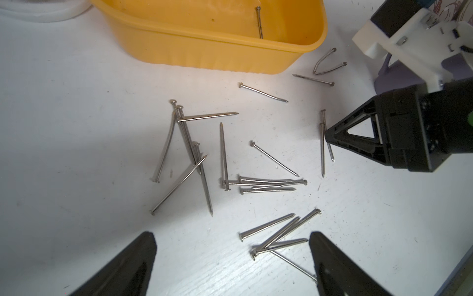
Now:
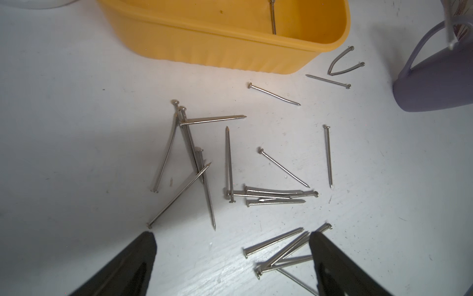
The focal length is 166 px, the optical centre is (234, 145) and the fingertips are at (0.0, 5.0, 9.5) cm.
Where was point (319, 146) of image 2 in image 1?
[306, 138]
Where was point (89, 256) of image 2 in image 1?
[95, 249]
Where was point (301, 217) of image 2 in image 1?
[292, 204]
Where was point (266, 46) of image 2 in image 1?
[253, 49]
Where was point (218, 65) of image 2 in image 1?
[211, 68]
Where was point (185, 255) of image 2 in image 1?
[186, 239]
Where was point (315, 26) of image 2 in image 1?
[298, 30]
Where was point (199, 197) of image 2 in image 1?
[197, 187]
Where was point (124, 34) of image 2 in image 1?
[126, 42]
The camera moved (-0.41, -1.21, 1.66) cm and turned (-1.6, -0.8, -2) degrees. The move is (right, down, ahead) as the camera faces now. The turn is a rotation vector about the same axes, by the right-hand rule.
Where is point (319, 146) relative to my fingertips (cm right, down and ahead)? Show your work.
Same point in image 1: (306, 138)
Lens distortion: small, but non-square pixels can throw off triangulation
Estimated depth ≈ 21.5 cm
Right of the camera = (x - centre x) · depth / focal length = (319 - 234) · 21.5 / 166 = 11.0 cm
Down from the camera = (y - centre y) · depth / focal length = (146 - 145) · 21.5 / 166 = 0.1 cm
From the fingertips = (right, down, depth) - fingertips = (11.0, 0.1, 21.5) - (0.0, 5.0, 9.5) = (11.0, -4.9, 12.0) cm
Is that point where the fingertips would close? no
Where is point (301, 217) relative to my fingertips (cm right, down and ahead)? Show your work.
Same point in image 1: (292, 204)
Lens distortion: small
Corrected for the turn = (292, 204) rotated by (1.6, 0.8, 2) degrees = (292, 201)
Parallax in y = 201 - 217 = -16 px
Pixels from centre = 201 - 145 = 56 px
Depth = (focal length · move down - pixels from centre · move ahead) / parallax = (166 · (-1.21) - 56 · 1.66) / (-16) = (-200.86 - 92.96) / (-16) = -293.82 / (-16) = 18.4 cm
Right of the camera ≈ 7.5 cm
Down from the camera ≈ 7.5 cm
From the fingertips = (right, down, depth) - fingertips = (7.5, 7.5, 18.4) - (0.0, 5.0, 9.5) = (7.5, 2.5, 8.9) cm
Is that point where the fingertips would close? no
